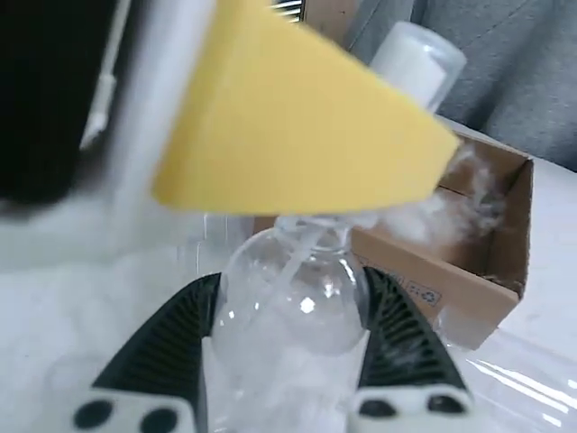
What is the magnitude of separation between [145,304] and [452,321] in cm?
17.2

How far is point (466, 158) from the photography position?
318 mm

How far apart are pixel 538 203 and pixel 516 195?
0.069 meters

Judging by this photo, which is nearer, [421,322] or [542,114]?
[421,322]

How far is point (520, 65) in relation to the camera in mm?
385

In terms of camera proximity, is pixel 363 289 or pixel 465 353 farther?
pixel 465 353

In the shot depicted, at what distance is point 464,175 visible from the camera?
0.328 m

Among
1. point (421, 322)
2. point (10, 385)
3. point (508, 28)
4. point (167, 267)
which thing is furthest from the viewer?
point (508, 28)

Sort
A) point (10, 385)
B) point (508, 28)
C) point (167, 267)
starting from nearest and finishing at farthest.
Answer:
point (10, 385)
point (167, 267)
point (508, 28)

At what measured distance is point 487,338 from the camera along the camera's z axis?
0.242 m

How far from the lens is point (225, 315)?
0.121 m

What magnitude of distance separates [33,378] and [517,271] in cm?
25.3

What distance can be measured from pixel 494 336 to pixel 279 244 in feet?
0.611

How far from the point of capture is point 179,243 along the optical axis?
262mm

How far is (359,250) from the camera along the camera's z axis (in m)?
0.229

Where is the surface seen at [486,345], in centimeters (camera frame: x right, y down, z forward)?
(11.1, 7.5, 23.9)

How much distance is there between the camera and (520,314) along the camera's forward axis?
0.260 meters

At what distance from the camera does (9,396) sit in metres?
0.184

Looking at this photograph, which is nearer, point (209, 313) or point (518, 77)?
point (209, 313)

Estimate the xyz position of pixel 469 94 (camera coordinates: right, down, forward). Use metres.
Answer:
(0.182, -0.130, 0.433)

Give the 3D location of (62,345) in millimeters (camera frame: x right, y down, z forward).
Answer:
(-118, 65, 204)

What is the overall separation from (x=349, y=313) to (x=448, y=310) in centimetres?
12.7

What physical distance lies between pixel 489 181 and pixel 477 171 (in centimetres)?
1.3
